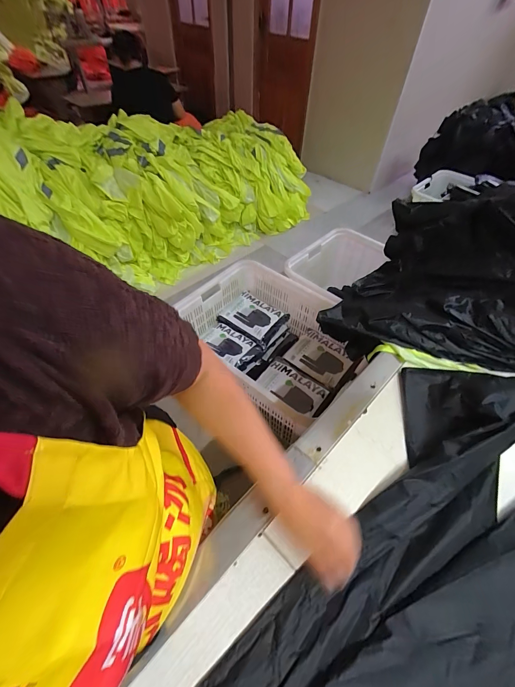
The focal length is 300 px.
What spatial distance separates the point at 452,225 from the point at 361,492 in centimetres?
68.3

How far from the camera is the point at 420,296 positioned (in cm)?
65.0

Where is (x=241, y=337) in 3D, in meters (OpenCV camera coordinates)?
(-0.079, -0.029, 1.443)

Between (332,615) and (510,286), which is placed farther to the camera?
(510,286)

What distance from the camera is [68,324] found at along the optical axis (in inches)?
6.65

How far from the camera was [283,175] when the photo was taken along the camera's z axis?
229.5 cm

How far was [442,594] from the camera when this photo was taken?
1.181 feet

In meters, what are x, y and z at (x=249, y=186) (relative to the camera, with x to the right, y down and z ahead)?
(-0.056, -1.094, 2.072)

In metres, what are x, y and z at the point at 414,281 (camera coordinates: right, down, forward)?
(0.373, -0.148, 0.709)

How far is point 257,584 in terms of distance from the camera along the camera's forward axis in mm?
385

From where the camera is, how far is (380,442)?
0.507 m

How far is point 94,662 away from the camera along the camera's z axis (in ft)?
0.643

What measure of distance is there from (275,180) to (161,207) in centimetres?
96.2

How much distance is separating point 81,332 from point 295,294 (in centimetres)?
134.9

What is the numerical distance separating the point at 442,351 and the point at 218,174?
1846 millimetres

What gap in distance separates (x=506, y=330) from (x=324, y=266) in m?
1.227

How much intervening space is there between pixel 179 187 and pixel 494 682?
2008 millimetres

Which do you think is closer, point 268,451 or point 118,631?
point 118,631

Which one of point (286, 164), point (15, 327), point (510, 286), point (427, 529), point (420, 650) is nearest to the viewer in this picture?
point (15, 327)

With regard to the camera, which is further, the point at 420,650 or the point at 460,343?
the point at 460,343

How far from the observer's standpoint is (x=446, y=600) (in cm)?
35.7

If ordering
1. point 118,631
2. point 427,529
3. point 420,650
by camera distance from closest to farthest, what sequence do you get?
point 118,631 → point 420,650 → point 427,529

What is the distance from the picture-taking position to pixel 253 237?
7.414 ft
